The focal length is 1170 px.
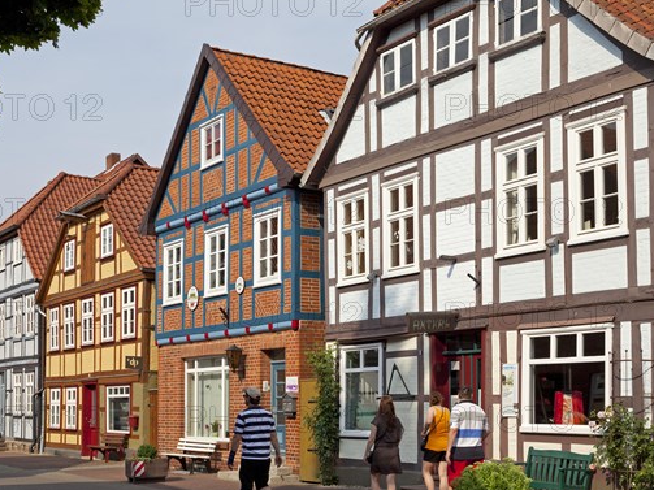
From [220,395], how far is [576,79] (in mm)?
12431

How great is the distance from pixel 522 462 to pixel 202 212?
11646 mm

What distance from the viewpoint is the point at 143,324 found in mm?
31452

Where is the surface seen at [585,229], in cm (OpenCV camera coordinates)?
(352, -21, 1602)

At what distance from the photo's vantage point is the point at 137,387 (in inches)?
1224

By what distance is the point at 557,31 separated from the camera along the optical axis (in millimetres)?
16704

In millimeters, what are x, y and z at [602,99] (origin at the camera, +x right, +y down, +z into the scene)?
(3699, -1954, 15809)

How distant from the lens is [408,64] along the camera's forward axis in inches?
787

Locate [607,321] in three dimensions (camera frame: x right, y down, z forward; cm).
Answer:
(369, 101, 1549)

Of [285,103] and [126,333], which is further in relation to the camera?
[126,333]

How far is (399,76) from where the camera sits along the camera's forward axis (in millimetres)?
20226

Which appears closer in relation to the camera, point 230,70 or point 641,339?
point 641,339

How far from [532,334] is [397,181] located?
4337 millimetres

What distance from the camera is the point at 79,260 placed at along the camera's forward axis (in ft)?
119

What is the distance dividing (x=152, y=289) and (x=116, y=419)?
410 centimetres

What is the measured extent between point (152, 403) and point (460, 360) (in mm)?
13835

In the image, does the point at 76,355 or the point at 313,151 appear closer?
the point at 313,151

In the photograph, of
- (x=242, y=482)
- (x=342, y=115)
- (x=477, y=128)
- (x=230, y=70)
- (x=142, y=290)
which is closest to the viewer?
(x=242, y=482)

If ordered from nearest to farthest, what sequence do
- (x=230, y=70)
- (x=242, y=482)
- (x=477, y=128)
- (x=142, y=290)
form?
(x=242, y=482) < (x=477, y=128) < (x=230, y=70) < (x=142, y=290)

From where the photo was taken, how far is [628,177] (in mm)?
15224

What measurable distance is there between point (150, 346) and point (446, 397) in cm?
1416

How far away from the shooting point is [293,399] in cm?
2243

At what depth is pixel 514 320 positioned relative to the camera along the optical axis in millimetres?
17238
